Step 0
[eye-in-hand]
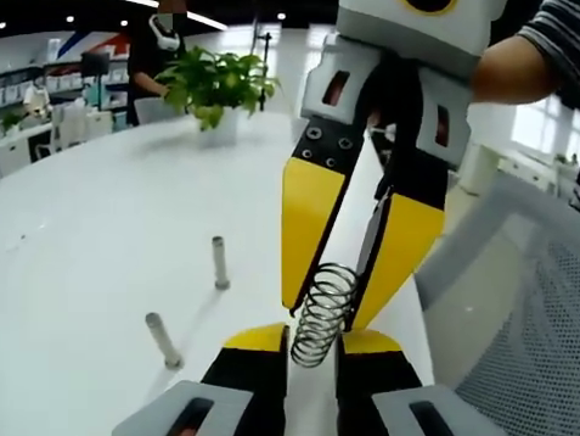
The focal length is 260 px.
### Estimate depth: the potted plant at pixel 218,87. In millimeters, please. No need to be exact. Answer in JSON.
{"value_mm": 684}

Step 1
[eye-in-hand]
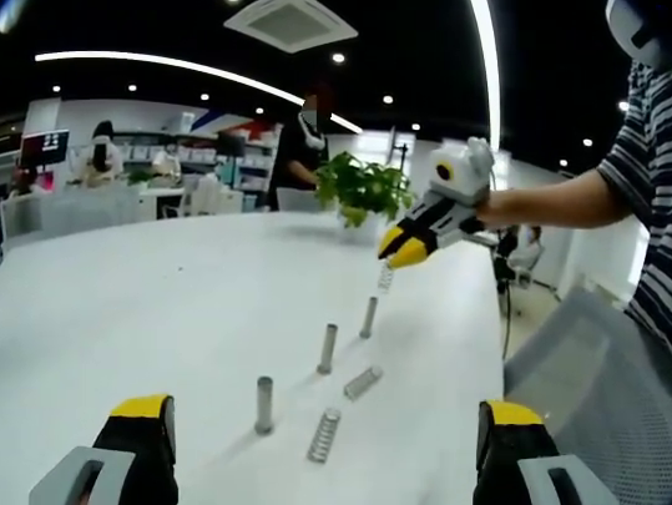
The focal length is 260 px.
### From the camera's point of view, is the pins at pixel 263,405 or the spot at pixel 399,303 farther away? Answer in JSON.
{"value": "spot at pixel 399,303"}

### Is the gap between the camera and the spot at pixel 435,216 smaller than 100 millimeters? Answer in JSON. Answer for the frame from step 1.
{"value": false}

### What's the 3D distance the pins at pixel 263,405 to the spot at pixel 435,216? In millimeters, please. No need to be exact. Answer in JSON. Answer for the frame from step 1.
{"value_mm": 298}

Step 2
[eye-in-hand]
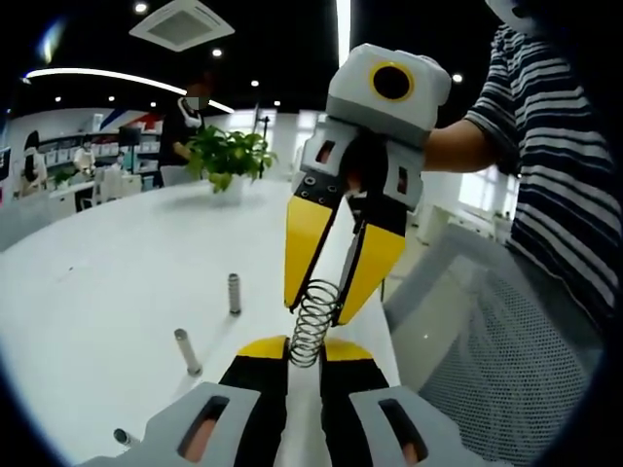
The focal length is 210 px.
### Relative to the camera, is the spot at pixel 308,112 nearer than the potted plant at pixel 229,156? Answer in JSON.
{"value": false}

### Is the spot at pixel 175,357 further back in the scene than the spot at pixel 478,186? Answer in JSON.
{"value": false}

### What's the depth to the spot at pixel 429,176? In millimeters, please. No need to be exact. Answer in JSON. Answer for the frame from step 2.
{"value_mm": 3754}

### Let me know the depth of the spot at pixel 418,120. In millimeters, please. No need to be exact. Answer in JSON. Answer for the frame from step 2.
{"value_mm": 106}

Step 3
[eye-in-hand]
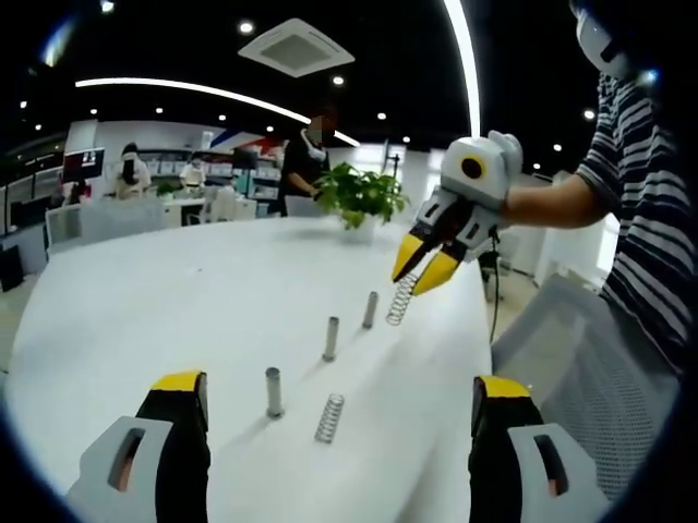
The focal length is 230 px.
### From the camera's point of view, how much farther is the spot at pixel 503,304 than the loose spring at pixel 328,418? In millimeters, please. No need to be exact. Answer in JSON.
{"value_mm": 2284}

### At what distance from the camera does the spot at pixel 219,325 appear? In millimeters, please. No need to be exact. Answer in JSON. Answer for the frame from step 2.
{"value_mm": 217}

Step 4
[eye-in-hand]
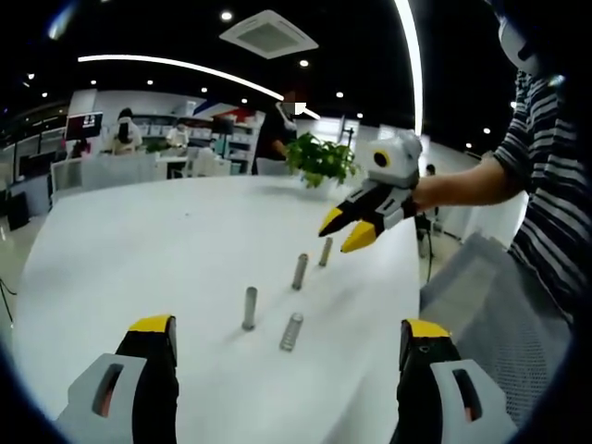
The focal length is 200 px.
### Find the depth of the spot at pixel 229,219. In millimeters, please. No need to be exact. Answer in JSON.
{"value_mm": 519}

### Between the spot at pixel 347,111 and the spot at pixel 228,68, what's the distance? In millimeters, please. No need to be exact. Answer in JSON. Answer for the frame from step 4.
{"value_mm": 3121}

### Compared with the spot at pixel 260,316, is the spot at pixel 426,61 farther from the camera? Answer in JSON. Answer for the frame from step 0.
{"value": false}

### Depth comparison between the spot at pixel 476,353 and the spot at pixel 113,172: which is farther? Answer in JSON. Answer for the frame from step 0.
{"value": "spot at pixel 113,172"}

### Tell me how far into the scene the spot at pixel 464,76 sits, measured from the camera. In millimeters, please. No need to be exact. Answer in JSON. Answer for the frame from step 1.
{"value_mm": 2734}

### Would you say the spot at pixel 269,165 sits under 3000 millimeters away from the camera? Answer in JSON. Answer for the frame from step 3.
{"value": false}

